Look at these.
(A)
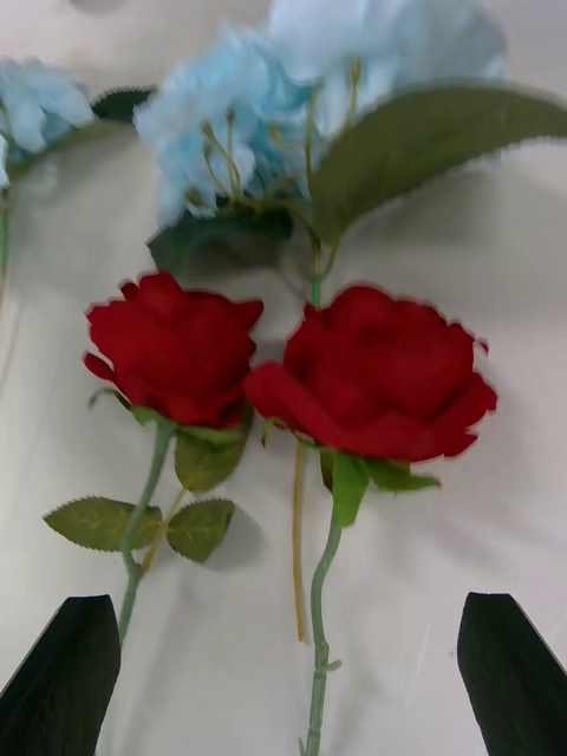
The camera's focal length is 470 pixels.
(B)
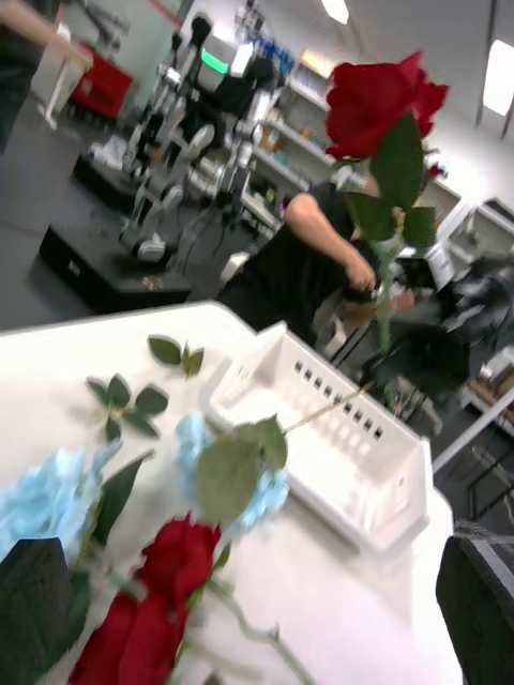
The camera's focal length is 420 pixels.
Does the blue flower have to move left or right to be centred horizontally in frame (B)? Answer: right
